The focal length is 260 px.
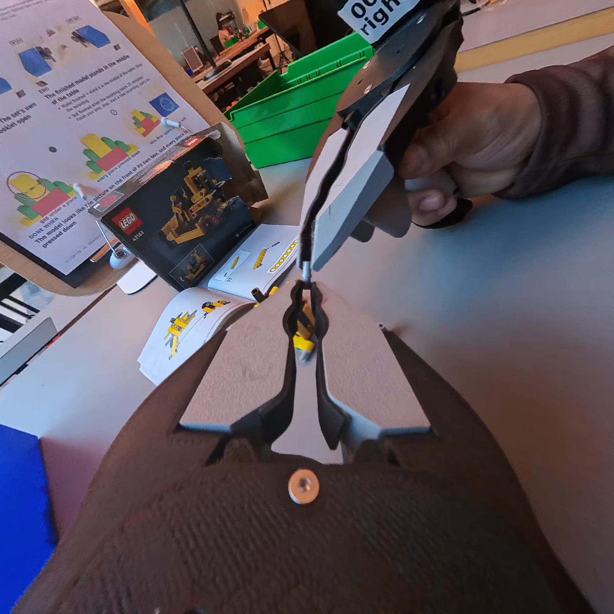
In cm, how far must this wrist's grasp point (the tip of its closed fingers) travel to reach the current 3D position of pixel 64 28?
45.7

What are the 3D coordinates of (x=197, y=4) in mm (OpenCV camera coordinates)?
(-1995, -5516, 4705)

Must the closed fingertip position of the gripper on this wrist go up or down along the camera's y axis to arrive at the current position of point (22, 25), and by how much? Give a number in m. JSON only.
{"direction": "up", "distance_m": 0.302}

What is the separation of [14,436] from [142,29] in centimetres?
51.7

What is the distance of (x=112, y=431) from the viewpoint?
9.32 inches

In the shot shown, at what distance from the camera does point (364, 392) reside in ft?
0.24

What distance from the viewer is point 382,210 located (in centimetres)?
15.0

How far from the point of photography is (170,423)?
6.5cm

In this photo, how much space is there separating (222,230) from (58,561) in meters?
0.33

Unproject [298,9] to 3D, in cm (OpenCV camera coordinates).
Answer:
(-3.0, -110.8, 96.0)

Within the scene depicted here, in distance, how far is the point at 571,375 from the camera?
135mm

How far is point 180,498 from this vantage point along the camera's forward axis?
48 mm

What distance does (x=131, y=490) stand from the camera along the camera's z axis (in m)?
0.05

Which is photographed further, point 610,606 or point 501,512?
point 610,606

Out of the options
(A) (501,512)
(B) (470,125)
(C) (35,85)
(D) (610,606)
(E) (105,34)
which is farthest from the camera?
(E) (105,34)

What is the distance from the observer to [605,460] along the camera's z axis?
113 mm

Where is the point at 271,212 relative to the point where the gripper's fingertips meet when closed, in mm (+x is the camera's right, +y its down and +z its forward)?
(-53, -126, 231)

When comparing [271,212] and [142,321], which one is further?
[271,212]

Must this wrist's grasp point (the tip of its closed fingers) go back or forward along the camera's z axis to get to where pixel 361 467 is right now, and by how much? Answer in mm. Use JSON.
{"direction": "back", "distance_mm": 100}

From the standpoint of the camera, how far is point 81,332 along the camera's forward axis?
0.38m

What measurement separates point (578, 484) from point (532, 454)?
16mm

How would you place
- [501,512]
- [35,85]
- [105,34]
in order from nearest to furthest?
[501,512], [35,85], [105,34]

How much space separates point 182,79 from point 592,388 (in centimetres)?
54.8

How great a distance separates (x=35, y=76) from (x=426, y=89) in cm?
42.9

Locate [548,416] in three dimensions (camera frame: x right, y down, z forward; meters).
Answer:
(0.121, 0.055, 0.129)

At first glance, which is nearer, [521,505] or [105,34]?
[521,505]

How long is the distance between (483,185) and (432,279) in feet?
0.26
